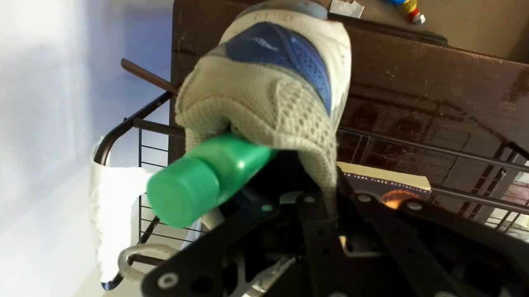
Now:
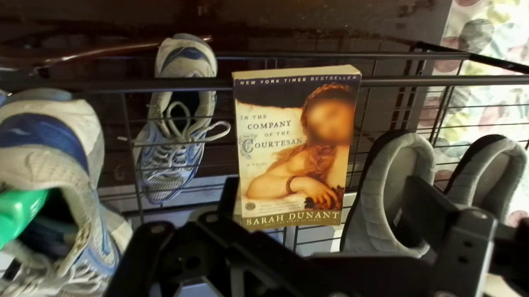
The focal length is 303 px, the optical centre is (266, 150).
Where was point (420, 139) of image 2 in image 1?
hidden
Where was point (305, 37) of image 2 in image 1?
[400, 115]
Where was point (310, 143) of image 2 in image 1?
hidden
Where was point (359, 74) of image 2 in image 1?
[429, 190]
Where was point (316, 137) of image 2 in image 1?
hidden
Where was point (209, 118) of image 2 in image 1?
hidden
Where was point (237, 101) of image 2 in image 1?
hidden
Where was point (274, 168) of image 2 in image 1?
hidden
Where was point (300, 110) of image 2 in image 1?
hidden
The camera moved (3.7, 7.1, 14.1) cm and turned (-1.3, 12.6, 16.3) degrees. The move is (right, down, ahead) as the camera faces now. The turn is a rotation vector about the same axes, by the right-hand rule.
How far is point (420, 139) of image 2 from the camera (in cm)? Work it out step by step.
In image 1: hidden, so can't triangulate
Estimated depth ≈ 38.5 cm
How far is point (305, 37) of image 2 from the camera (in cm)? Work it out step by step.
In image 1: (400, 115)
Lens distortion: small
With the camera's turn undone = (400, 115) rotated by (1.3, -12.6, -16.3) degrees = (313, 86)
Parallax in y = 86 - 37 = 49 px
Pixels from centre = 86 - 150 = -64 px
Depth = (focal length * move down - pixels from centre * move ahead) / parallax = (303 * 7.1 - (-64) * 14.1) / 49 = (2151.3 - (-902.4)) / 49 = 3053.7 / 49 = 62.3 cm
